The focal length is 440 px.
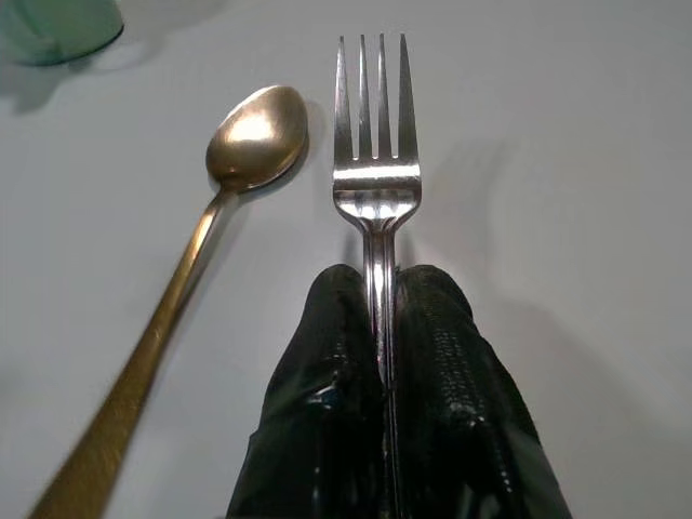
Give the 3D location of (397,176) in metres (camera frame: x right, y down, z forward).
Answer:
(0.015, -0.022, 0.121)

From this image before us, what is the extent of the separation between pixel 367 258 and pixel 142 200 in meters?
0.105

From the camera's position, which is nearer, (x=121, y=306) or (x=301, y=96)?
(x=121, y=306)

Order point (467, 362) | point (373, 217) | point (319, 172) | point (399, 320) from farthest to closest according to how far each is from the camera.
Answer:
point (319, 172) → point (373, 217) → point (399, 320) → point (467, 362)

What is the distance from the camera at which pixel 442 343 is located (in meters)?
0.069

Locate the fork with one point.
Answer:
[375,162]

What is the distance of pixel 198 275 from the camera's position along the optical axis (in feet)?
0.470

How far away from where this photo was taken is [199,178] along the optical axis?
0.174 m

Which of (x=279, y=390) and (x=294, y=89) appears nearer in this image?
(x=279, y=390)

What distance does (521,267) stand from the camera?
0.134 metres

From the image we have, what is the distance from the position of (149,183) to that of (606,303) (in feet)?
0.550

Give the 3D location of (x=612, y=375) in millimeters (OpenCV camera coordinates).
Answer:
(69, 31, 112)

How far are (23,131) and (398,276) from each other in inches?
8.31

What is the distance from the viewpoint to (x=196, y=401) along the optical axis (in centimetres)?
11.5

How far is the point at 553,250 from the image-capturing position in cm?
13.8

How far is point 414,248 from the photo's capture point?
0.142m

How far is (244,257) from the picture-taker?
146mm

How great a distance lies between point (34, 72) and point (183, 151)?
0.141 m

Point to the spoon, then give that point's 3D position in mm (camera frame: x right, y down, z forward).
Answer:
(256, 141), at (-35, -45, 172)
